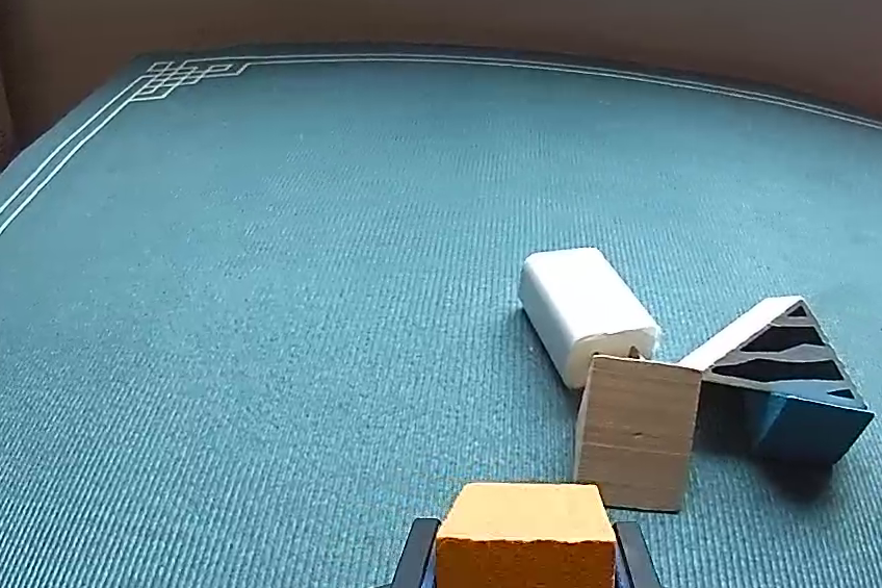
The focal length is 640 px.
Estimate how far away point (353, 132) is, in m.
0.30
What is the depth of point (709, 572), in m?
0.15
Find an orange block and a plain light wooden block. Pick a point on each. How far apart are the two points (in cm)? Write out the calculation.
Orange block: at (522, 579), depth ≈ 9.9 cm
Plain light wooden block: at (638, 410), depth ≈ 16.3 cm
Offset across the image ≈ 3.8 cm
Depth offset = 16.3 − 9.9 = 6.4 cm
Distance = √(offset across the image² + depth offset²) = √(3.8² + 6.4²) = 7.4 cm
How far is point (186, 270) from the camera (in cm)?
21.6
